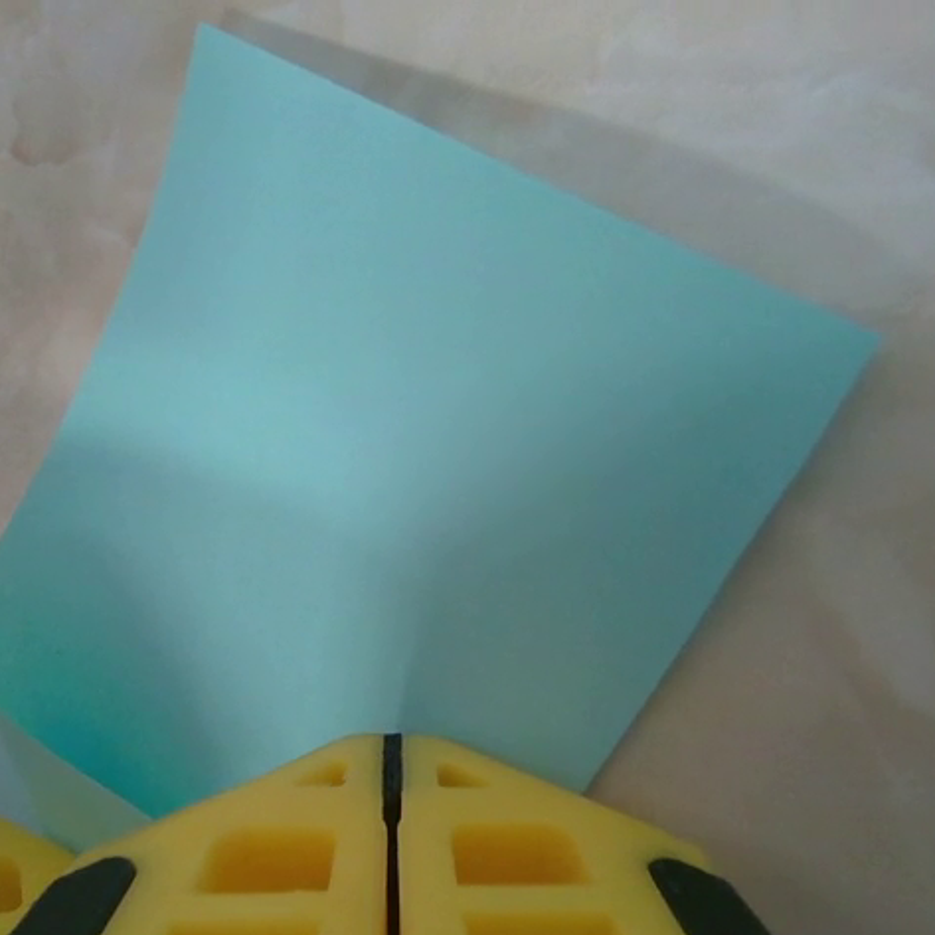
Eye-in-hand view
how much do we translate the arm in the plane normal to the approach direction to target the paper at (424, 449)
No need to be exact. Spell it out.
zero centimetres to the right; four centimetres up
